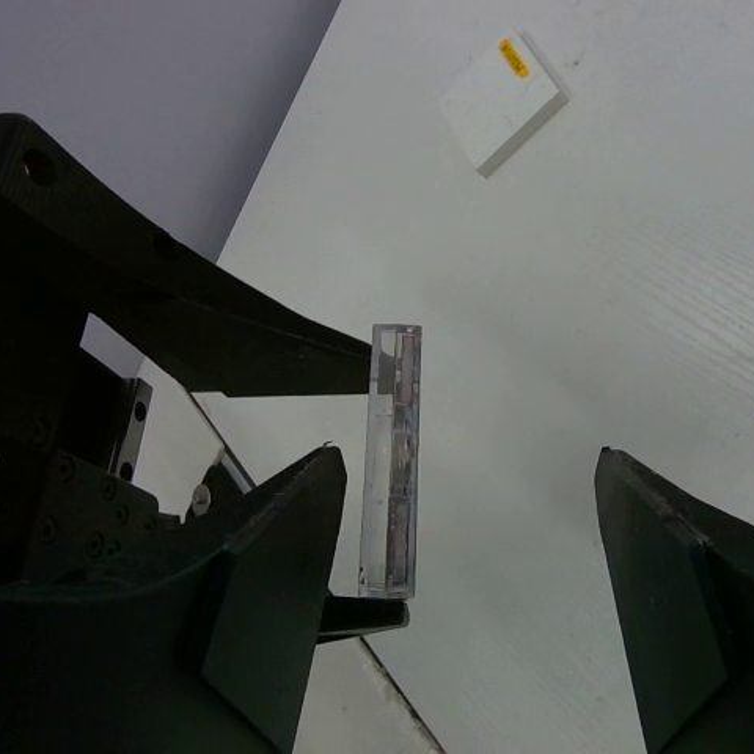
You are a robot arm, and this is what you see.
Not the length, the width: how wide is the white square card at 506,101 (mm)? About 80 millimeters
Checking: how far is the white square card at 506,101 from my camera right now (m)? About 0.424 meters
